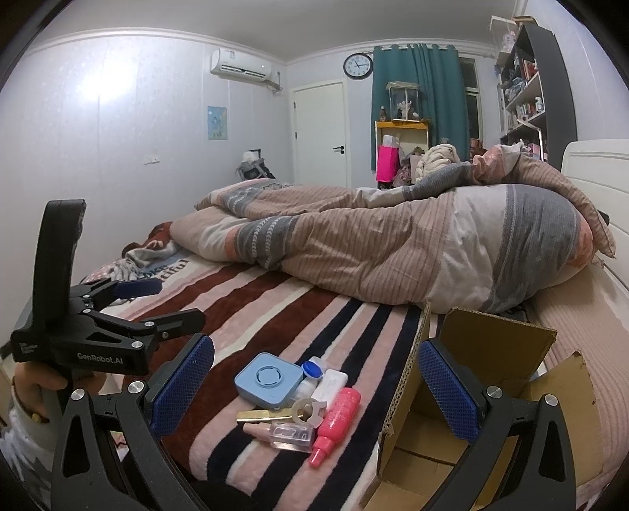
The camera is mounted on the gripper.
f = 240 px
[INFO] the gold tube at pixel (x=265, y=414) distance to camera: 0.270m.
[INFO] shallower of the pink spray bottle at pixel (x=336, y=421) and the blue square case at pixel (x=269, y=379): The pink spray bottle.
[INFO] the tape roll at pixel (x=305, y=411) camera distance: 0.276m.
[INFO] the white box at pixel (x=330, y=385) camera distance: 0.318m.
[INFO] distance from camera to the open cardboard box at pixel (x=426, y=430): 0.234m.
[INFO] the spot at pixel (x=388, y=83) camera depth: 2.073m.
[INFO] farther of the spot at pixel (x=171, y=225) and the spot at pixel (x=268, y=264): The spot at pixel (x=171, y=225).
